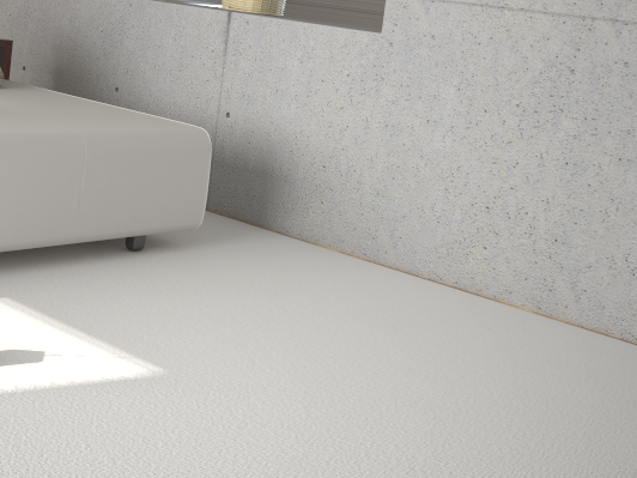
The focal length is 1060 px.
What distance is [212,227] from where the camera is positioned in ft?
16.6

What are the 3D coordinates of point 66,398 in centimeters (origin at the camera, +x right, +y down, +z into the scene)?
(-66, 41, 285)

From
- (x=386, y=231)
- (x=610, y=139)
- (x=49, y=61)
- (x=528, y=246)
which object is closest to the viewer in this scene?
(x=610, y=139)

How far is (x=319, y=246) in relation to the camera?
494 cm

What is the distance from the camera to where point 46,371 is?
301 cm

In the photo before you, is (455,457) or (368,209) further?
(368,209)

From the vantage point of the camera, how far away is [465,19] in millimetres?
4359

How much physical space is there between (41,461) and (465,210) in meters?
2.41

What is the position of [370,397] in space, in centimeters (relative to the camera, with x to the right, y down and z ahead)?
(15, 45, 314)

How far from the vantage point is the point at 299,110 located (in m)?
4.97

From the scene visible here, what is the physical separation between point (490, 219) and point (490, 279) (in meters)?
0.25

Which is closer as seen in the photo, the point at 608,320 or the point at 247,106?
the point at 608,320

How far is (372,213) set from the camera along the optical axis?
4.75 m

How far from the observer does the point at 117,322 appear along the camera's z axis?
3.50m

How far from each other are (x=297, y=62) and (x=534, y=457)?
2591 millimetres

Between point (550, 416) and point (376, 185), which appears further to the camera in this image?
point (376, 185)

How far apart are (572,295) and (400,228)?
841mm

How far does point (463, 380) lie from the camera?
11.1 feet

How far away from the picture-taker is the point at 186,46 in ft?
17.7

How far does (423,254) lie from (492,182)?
47 cm

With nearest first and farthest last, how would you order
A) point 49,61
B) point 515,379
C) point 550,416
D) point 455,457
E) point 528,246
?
point 455,457
point 550,416
point 515,379
point 528,246
point 49,61

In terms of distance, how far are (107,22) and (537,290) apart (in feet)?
9.51

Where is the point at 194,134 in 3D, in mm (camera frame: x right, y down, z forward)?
(-520, -436, 4421)
